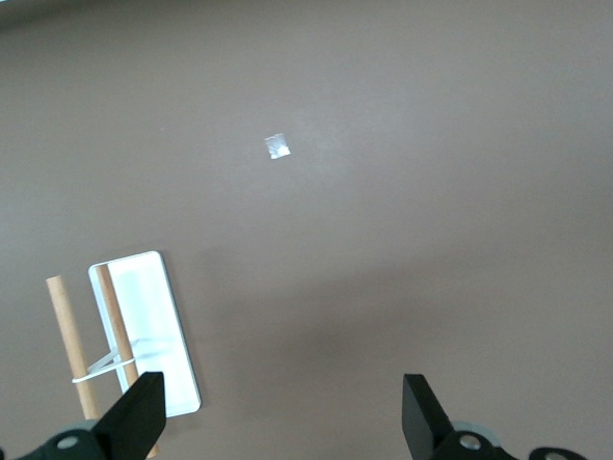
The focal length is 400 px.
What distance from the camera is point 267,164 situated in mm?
554

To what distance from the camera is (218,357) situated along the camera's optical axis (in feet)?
1.895

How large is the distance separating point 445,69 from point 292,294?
369mm

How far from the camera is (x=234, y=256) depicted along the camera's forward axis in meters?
0.566

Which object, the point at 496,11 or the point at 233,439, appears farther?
the point at 233,439

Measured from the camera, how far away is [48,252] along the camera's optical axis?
58.0 centimetres

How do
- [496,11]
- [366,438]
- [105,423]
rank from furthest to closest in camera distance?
1. [366,438]
2. [496,11]
3. [105,423]

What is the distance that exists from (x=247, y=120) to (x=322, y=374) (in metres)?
0.370

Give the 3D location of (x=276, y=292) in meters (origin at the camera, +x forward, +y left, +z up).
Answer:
(0.566, 0.041, -0.087)

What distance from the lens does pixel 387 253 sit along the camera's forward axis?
554 millimetres

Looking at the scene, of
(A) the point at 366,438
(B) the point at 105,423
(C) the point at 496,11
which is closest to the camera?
(B) the point at 105,423

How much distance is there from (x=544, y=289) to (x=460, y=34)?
362mm

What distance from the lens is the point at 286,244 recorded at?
1.839 feet

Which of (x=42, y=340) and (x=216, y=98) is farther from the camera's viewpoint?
(x=42, y=340)

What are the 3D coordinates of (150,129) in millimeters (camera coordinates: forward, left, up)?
(560, 217, 140)

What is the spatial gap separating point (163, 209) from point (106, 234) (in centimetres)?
9.2

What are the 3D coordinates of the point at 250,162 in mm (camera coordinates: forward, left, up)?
(555, 76, 93)

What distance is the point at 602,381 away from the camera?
0.549 m

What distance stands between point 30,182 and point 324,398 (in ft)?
1.711

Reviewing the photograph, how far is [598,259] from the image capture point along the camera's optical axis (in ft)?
1.765

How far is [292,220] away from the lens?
0.558m

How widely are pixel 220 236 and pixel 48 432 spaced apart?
0.397 m

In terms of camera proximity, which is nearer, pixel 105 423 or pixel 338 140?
pixel 105 423
